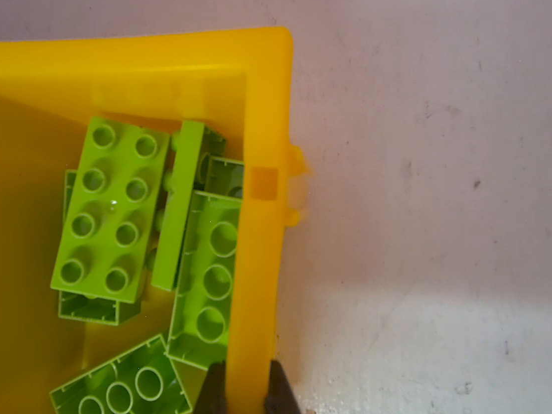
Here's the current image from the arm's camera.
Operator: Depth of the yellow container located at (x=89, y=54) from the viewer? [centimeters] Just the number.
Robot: 9.7
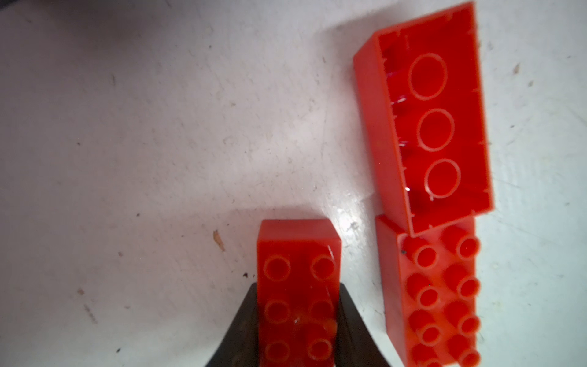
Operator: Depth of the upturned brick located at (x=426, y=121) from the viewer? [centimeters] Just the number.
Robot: 7.0
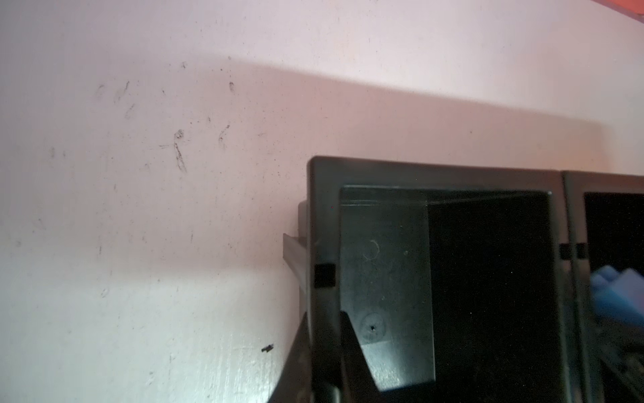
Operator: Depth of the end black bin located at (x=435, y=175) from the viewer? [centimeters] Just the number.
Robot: 8.6
